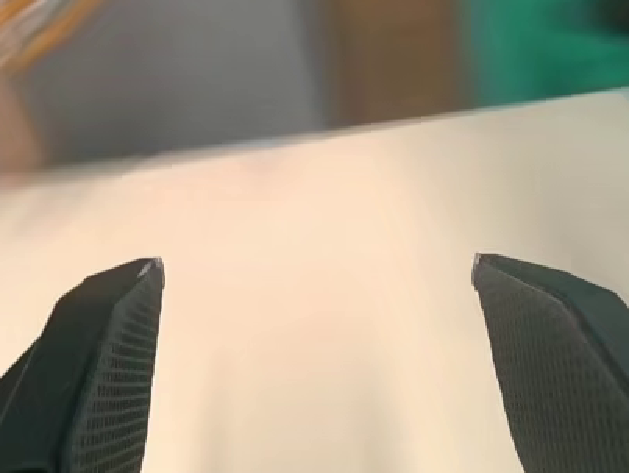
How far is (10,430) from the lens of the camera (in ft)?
0.198

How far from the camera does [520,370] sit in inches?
3.58

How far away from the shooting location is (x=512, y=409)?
0.310ft

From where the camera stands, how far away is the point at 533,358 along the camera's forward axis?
3.40 inches

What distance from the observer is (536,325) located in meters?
0.085

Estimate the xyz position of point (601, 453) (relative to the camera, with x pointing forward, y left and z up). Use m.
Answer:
(0.070, -0.032, -0.024)

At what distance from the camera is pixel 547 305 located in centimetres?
8.2

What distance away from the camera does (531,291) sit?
0.086 metres

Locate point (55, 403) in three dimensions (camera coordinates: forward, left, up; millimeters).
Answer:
(63, 27, -17)

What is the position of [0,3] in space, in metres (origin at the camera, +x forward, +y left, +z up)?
(0.336, 0.180, 0.134)

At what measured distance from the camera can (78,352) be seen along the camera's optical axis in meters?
0.069

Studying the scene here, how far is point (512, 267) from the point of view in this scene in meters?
0.096
